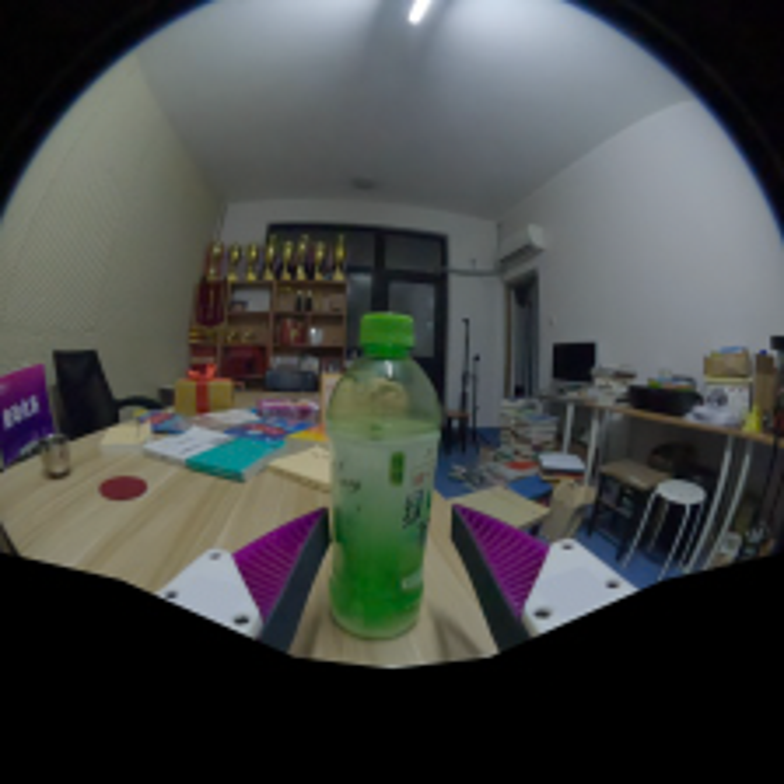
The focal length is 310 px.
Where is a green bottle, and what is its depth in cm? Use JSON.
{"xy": [383, 477], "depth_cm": 13.3}
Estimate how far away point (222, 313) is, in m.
2.945
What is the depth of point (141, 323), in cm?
185.0
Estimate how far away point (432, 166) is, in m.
2.548
